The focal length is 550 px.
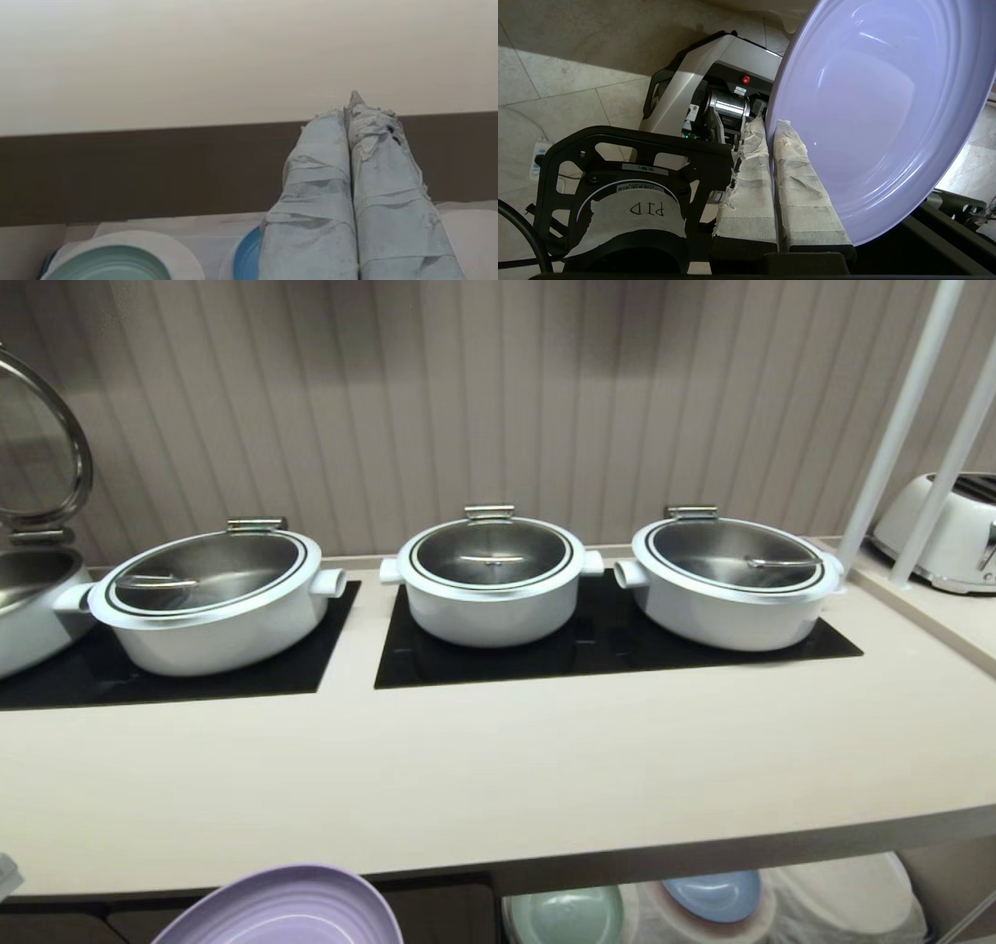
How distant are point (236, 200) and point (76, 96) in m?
0.138

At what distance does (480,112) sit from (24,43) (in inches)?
14.32

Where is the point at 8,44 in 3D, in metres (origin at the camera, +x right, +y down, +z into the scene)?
(-0.196, -0.078, 0.475)

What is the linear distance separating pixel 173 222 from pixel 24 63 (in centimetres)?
44.6

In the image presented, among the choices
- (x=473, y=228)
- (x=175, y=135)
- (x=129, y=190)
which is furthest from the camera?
(x=473, y=228)

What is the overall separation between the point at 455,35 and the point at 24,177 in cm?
35.1

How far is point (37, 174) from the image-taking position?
39.9 centimetres

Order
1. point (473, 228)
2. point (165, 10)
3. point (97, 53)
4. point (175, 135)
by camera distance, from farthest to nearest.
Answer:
point (473, 228) → point (165, 10) → point (97, 53) → point (175, 135)

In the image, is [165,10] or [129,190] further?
[165,10]

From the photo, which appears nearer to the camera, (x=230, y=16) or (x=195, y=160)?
(x=195, y=160)

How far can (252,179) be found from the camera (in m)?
0.401

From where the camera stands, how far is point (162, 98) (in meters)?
0.400

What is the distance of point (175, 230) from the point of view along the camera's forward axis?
84.0 cm

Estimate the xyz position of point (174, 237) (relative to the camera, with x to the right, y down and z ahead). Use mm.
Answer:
(-109, 147, 830)

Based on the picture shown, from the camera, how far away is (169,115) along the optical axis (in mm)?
385

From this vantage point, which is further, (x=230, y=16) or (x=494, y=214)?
(x=494, y=214)

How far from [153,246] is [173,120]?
1.545 feet

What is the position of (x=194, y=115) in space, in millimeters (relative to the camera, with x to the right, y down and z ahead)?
(-36, -17, 383)

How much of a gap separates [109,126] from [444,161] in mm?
237

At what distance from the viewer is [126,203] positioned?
0.419 meters

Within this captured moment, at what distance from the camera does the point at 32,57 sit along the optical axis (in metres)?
0.456

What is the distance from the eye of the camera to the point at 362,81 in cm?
40.2

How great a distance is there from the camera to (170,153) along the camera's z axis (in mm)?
386
